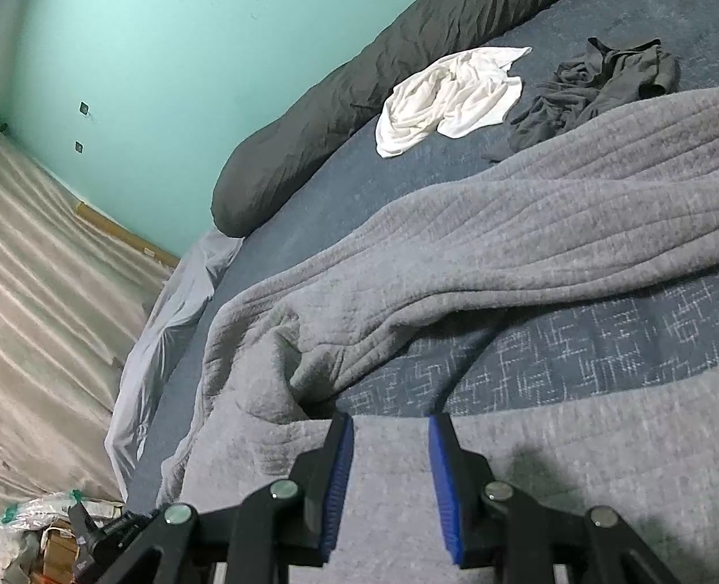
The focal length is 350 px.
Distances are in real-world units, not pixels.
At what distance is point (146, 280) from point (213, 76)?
4.303 ft

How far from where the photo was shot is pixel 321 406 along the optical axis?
0.278 metres

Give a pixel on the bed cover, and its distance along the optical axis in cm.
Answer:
(621,336), 14.4 cm

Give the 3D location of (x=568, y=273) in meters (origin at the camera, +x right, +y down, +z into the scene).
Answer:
(0.109, -0.012, 0.162)

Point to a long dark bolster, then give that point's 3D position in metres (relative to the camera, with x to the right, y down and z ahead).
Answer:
(363, 101), at (0.002, -0.495, 0.819)

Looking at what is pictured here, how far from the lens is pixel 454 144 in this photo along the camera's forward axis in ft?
1.377

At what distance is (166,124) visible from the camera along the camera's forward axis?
4.261ft

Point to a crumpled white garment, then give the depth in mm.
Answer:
(449, 95), 495 mm

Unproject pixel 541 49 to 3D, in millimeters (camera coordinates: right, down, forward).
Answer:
(285, -417, 425)

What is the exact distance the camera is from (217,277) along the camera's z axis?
4.097 ft

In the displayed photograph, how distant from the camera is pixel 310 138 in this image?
3.046ft

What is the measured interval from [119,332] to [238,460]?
1.854 metres

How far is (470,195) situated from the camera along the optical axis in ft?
0.805

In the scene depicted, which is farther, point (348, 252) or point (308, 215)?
point (308, 215)

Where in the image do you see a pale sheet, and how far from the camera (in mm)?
[162,330], 1040 mm

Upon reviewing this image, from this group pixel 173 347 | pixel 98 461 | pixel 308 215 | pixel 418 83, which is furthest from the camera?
pixel 98 461

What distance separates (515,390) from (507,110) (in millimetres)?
354

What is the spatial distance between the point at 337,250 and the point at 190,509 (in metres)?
0.319

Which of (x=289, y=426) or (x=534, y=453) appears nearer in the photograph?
(x=534, y=453)

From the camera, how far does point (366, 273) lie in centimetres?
29.7

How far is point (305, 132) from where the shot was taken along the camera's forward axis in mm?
936

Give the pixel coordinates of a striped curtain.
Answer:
(19, 284)
